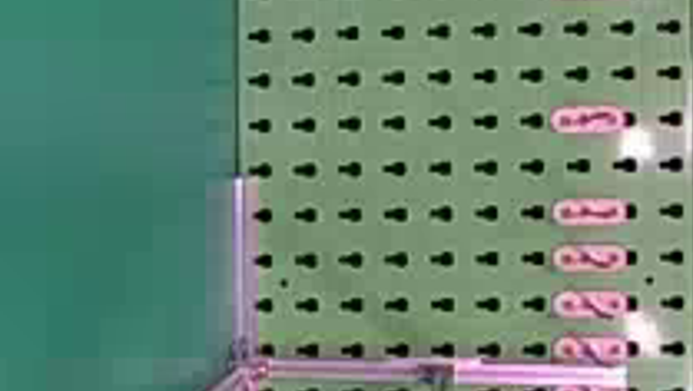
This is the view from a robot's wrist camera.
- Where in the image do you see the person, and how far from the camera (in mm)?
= not in this picture
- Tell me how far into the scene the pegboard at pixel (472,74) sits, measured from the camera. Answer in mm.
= 773
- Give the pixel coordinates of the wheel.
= not visible
